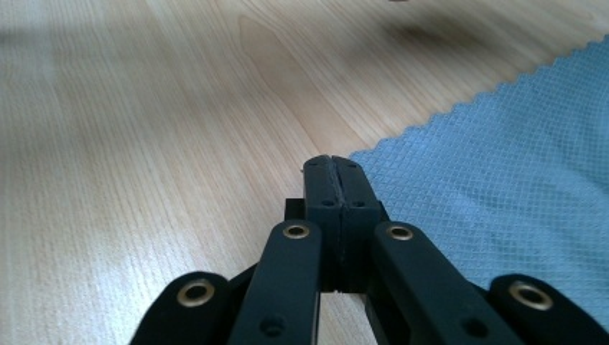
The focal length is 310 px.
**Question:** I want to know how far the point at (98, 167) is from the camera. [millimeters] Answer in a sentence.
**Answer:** I'd say 130mm.

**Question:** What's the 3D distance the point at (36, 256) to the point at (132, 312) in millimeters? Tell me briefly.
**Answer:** Around 42mm.

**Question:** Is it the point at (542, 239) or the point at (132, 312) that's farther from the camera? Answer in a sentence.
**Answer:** The farther one is the point at (542, 239).

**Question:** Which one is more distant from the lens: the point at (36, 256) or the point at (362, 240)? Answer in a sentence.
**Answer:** My answer is the point at (36, 256).

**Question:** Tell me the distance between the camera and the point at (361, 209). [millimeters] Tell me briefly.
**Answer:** Roughly 75mm from the viewpoint.

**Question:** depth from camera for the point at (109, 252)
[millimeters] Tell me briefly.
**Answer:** Roughly 113mm from the viewpoint.

